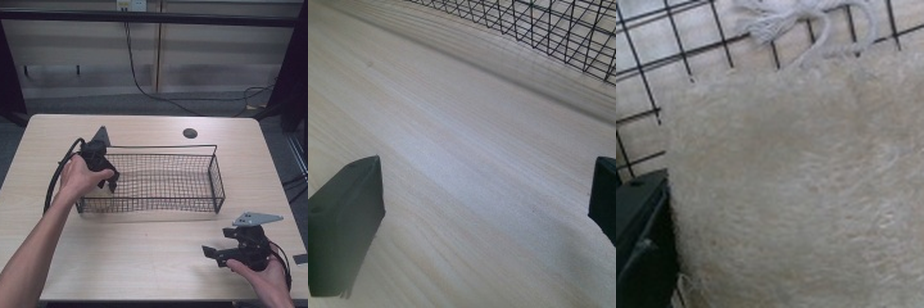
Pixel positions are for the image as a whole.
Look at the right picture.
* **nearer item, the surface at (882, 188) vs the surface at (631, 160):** surface at (882, 188)
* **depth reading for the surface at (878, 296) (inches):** 3
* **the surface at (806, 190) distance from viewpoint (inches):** 3
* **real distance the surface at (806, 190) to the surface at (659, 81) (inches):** 3
